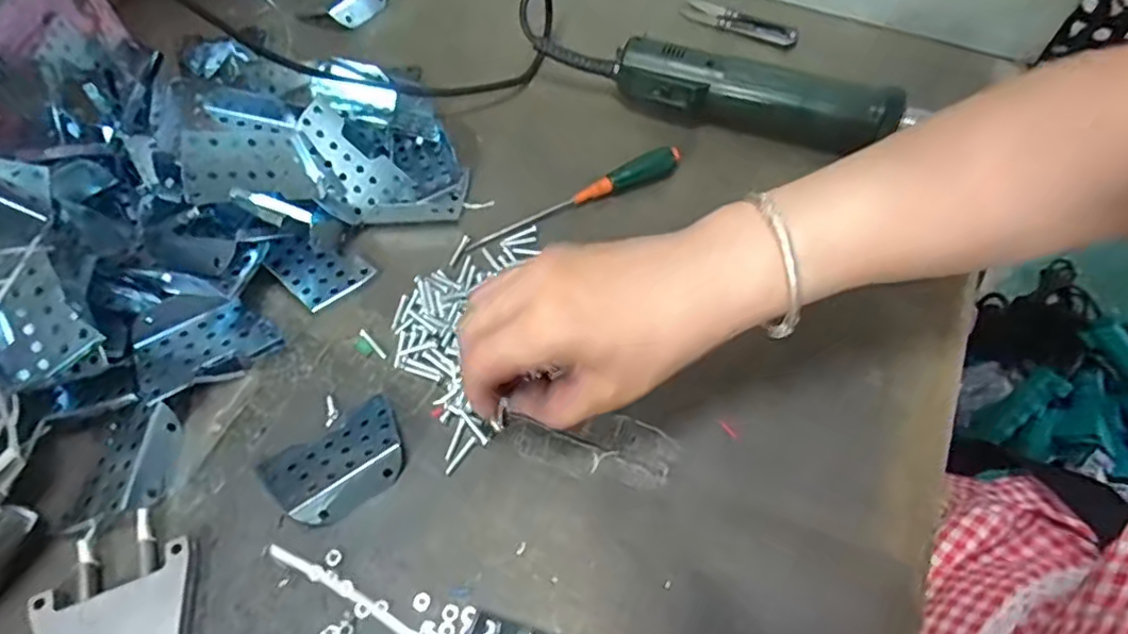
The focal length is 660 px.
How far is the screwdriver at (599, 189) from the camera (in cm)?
42.3
